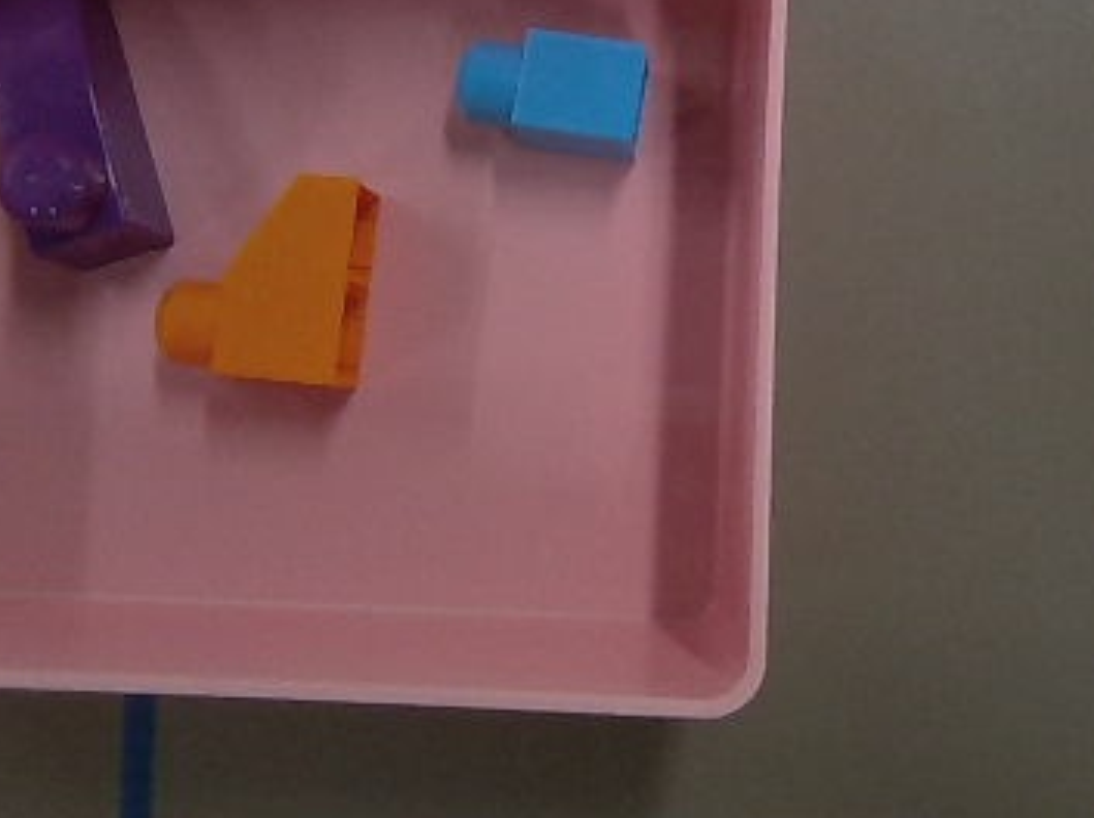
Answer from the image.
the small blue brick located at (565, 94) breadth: 3.5 cm.
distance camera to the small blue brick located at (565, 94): 43.8 cm.
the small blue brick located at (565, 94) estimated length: 5.8 cm.
